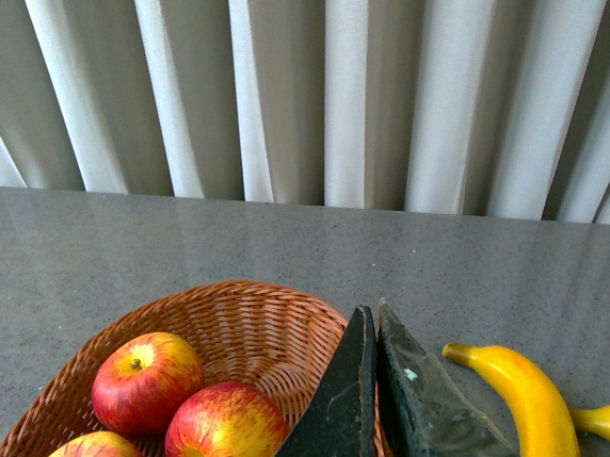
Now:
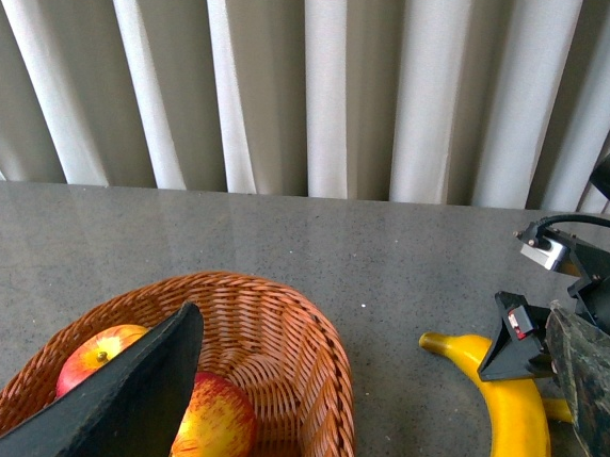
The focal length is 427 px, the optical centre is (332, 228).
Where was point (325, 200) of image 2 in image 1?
[342, 210]
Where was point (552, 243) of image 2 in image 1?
moved
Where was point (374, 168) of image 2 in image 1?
[391, 178]
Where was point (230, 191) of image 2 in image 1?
[248, 200]
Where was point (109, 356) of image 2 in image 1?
[143, 363]
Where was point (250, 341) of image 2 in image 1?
[275, 350]
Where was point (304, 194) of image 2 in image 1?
[321, 204]
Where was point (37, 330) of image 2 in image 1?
[64, 337]
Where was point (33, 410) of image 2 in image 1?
[68, 416]
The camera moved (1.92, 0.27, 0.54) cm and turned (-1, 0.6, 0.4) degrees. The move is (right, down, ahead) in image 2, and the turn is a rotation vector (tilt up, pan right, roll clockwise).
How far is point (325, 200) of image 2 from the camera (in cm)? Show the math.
Match in image 1: (342, 210)
Lens distortion: small
Corrected for the turn = (342, 210) rotated by (1, -0.6, -0.4) degrees = (337, 202)
Disparity in x = 337 − 325 = 12 px
Pixels from centre = 337 − 332 = 5 px
Depth = (focal length × move right − pixels from centre × move ahead) / disparity = (427 × 1.92 − 5 × 0.54) / 12 = (819.84 − 2.7) / 12 = 817.14 / 12 = 68.1 cm
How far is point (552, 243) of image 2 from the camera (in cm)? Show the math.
Match in image 1: it moved, so can't triangulate
Depth ≈ 29.9 cm
